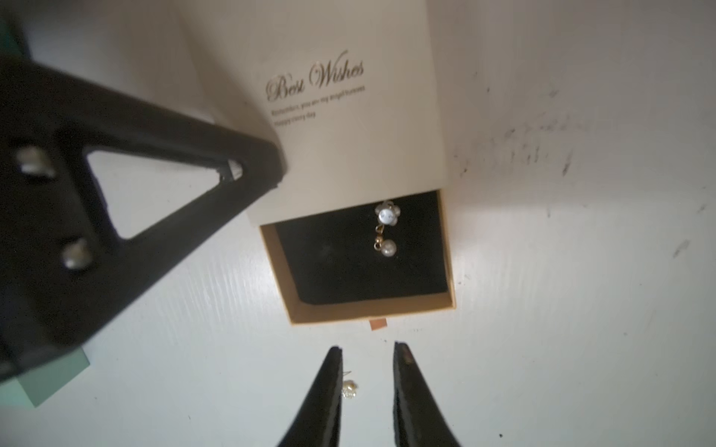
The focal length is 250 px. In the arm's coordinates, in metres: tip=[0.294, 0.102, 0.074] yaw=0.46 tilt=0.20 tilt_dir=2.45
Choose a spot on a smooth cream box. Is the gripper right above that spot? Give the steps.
Smooth cream box: pixel (349, 135)
Spot straight below the gripper: (367, 291)
Gap right in the image ≈ -0.007 m
Gap up in the image ≈ 0.078 m
Image right, in the arm's axes = (cos(yaw), sin(yaw)) = (cos(0.46), sin(0.46)) = (0.896, 0.444)
Image up, in the arm's axes = (-sin(yaw), cos(yaw)) = (-0.444, 0.896)
Move = gap right × image right + gap up × image up = -0.007 × (0.896, 0.444) + 0.078 × (-0.444, 0.896) = (-0.041, 0.067) m
Target = tip + move = (0.294, 0.102) + (-0.041, 0.067) = (0.253, 0.169) m
Length of the move = √((-0.041)² + 0.067²) = 0.079 m
Lined up (within 0.02 m)? 0.079 ≥ 0.02, so no
